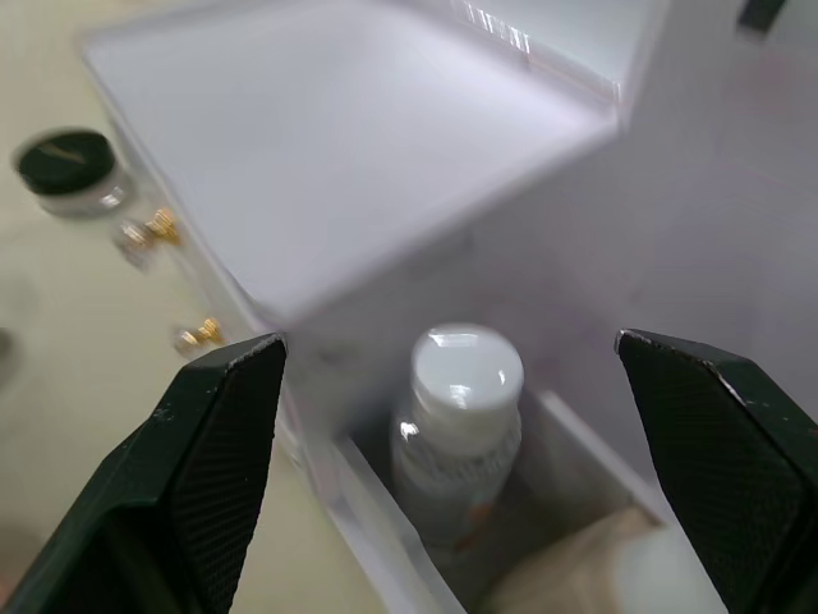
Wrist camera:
For a 1.5 cm opening, is the white-capped bottle at (458,427) narrow enough? Answer yes or no.
Answer:
No
what is distance between the black-lidded jar at (67,169) and the white-capped bottle at (458,427)
(Unit: cm)
Answer:
29.5 cm
Identify whichever of the white-capped bottle at (458,427) and the black-lidded jar at (67,169) lies farther from the camera.
Answer:
The black-lidded jar
